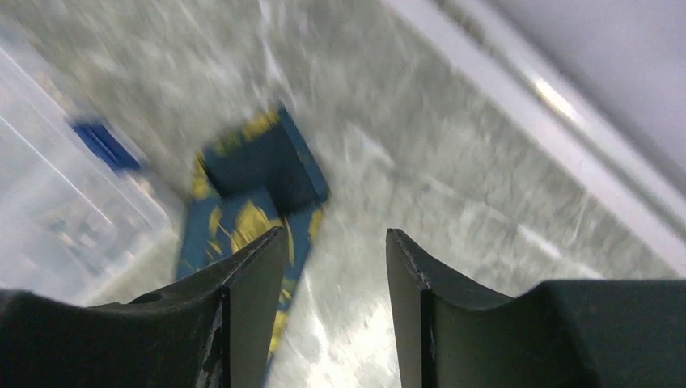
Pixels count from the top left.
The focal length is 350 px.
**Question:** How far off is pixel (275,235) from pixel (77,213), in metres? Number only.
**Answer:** 0.087

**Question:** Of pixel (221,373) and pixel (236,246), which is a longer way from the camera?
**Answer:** pixel (236,246)

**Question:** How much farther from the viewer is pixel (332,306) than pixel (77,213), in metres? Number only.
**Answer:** 0.051

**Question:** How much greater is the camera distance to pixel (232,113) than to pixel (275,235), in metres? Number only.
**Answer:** 0.044

